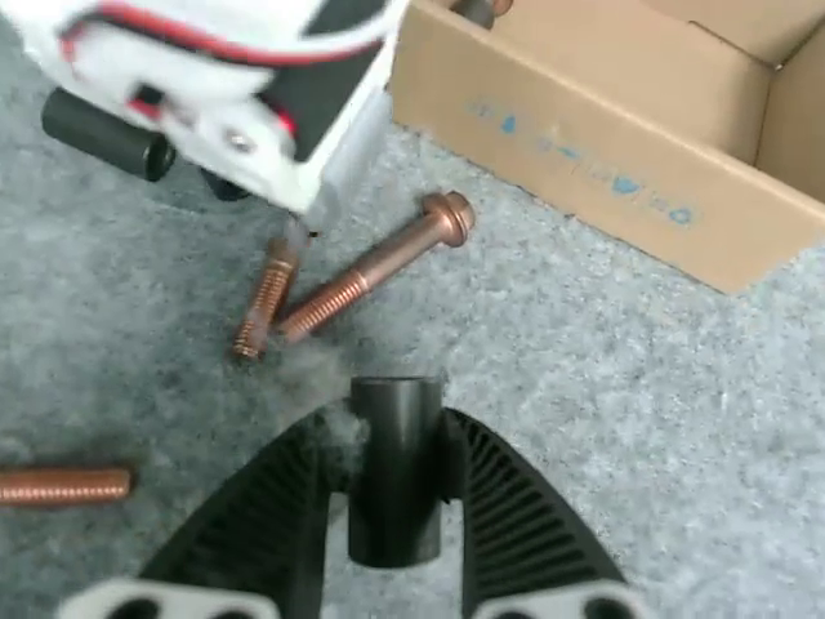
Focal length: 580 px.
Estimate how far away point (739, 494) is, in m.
0.189
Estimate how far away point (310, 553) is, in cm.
8.9
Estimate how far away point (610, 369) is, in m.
0.197
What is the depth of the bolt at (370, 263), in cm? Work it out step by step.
Physical size ≈ 6.6 cm
Edges: (295, 308), (469, 205)
Apparent size = sqrt((469 - 295)^2 + (308 - 205)^2) = 202 px
Depth = focal length * physical size / apparent size = 580 * 6.6 / 202 = 19.0 cm
